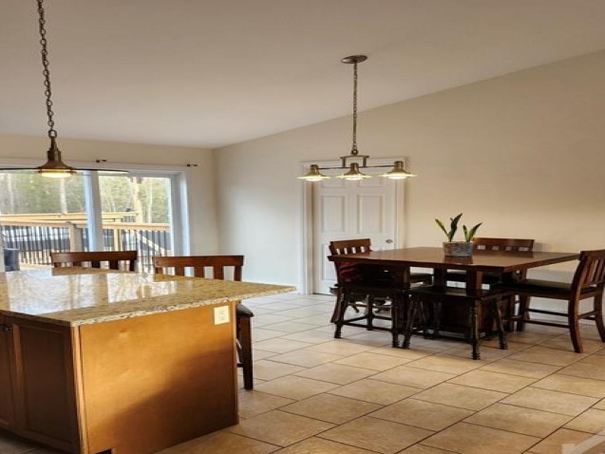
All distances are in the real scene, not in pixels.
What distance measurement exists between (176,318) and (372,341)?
98.3 inches

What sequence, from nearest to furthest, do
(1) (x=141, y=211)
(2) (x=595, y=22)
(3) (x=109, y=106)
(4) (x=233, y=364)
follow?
(4) (x=233, y=364) → (2) (x=595, y=22) → (3) (x=109, y=106) → (1) (x=141, y=211)

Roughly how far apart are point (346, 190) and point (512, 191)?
79.0 inches

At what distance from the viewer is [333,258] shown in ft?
15.8

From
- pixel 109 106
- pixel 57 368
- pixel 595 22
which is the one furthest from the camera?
pixel 109 106

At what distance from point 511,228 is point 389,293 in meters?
1.85

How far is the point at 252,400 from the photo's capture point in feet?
10.8

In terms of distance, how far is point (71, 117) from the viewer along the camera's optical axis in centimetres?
541

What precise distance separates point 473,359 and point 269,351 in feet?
5.21

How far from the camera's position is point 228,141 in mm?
7578

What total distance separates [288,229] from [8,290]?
4.65 m

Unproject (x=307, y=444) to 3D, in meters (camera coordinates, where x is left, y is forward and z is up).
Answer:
(-0.02, 2.70, -1.08)

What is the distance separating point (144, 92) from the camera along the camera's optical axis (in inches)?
191

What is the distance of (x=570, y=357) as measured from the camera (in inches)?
164

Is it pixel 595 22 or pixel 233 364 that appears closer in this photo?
pixel 233 364

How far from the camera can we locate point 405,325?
456 centimetres

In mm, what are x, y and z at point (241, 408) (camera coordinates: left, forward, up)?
(357, 3167, -1067)

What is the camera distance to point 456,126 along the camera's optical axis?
5.94m

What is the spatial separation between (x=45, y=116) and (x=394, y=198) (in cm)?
382

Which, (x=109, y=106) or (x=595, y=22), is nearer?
(x=595, y=22)

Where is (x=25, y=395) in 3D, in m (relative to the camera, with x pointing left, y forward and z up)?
(1.31, 2.53, -0.79)

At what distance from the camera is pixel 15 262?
601 centimetres

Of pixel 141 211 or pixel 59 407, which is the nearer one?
pixel 59 407
